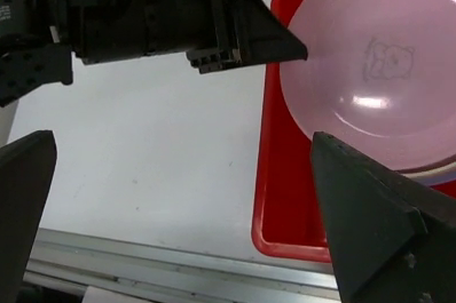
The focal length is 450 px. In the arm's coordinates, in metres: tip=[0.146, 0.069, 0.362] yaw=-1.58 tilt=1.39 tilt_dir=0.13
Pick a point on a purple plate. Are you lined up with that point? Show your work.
Purple plate: at (410, 74)
Going straight down, the gripper lands at: (438, 249)
Gap right in the picture: about 0.021 m (measured in the arm's xy plane; from this camera angle, the point appears left of the landing spot)
Gap up in the picture: about 0.144 m
Picture right, in the arm's axes = (cos(yaw), sin(yaw)) = (cos(-1.58), sin(-1.58)) = (-0.009, -1.000)
Picture up, in the arm's axes = (-sin(yaw), cos(yaw)) = (1.000, -0.009)
Move = gap right * picture right + gap up * picture up = 0.021 * (-0.009, -1.000) + 0.144 * (1.000, -0.009) = (0.144, -0.022) m
New position = tip + move = (0.146, 0.069) + (0.144, -0.022) = (0.290, 0.047) m
Distance to move = sqrt(0.144^2 + (-0.022)^2) = 0.146 m
Lined up (within 0.02 m)? 0.146 >= 0.02, so no
